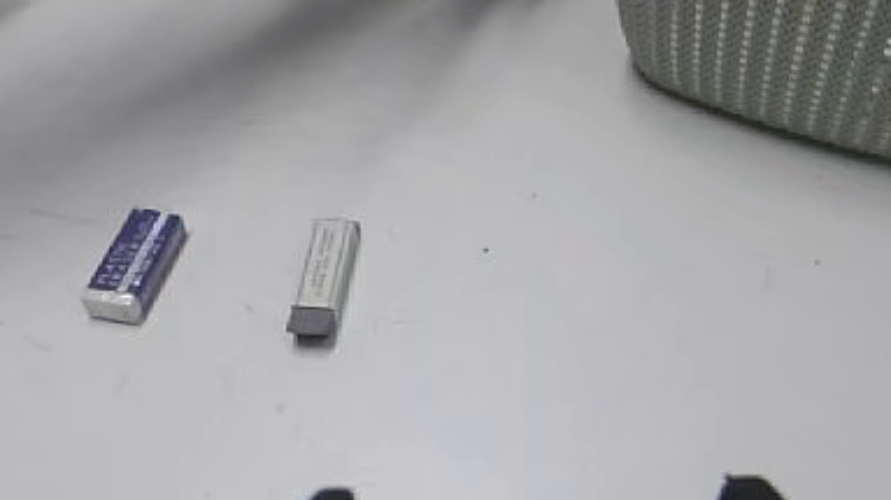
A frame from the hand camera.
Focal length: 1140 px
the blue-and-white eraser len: 4.6 cm
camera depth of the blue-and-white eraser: 41.4 cm
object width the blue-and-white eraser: 2.3 cm
